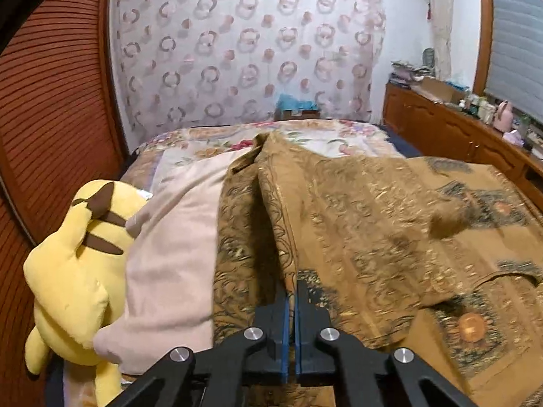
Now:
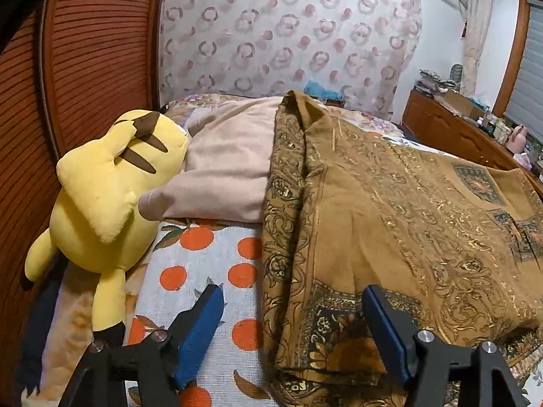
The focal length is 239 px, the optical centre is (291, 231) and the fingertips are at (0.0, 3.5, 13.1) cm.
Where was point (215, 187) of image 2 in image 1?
[154, 347]
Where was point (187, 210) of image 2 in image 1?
[136, 370]
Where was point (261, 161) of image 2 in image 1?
[202, 293]
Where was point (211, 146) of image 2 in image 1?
[145, 271]
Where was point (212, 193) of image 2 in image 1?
[153, 356]
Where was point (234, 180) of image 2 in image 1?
[174, 333]
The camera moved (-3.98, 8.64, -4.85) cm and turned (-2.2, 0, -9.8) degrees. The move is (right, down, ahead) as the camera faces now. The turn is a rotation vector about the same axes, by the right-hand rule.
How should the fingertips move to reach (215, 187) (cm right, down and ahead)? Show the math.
Match in image 1: (154, 347)
Lens distortion: too large to triangulate
Depth: about 17.0 cm
Right of the camera: about -5.7 cm
Down from the camera: about -3.3 cm
Offset = (right, down, depth) - fingertips = (-5.7, -3.3, 17.0) - (0.0, 3.5, 13.1) = (-5.7, -6.8, 3.9) cm
Between the fingers? no
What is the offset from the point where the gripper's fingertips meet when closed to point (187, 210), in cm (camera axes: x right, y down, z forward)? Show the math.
Match in image 1: (136, 370)
Lens distortion: too large to triangulate
Depth: about 16.6 cm
Right of the camera: about -7.8 cm
Down from the camera: about -1.6 cm
Offset = (right, down, depth) - fingertips = (-7.8, -1.6, 16.6) - (0.0, 3.5, 13.1) = (-7.8, -5.1, 3.5) cm
Between the fingers? no
